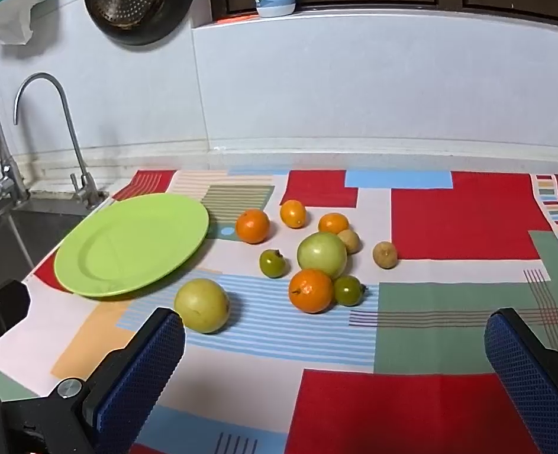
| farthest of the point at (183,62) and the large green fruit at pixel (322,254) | point at (183,62) |
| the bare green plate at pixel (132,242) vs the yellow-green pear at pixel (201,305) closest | yellow-green pear |
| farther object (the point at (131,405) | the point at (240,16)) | point at (240,16) |
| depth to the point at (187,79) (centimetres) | 54.6 |
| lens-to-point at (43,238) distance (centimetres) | 55.8 |
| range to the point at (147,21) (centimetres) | 46.9 |
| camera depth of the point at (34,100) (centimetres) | 65.2 |
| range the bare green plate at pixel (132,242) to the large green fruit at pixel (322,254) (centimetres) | 26.6 |
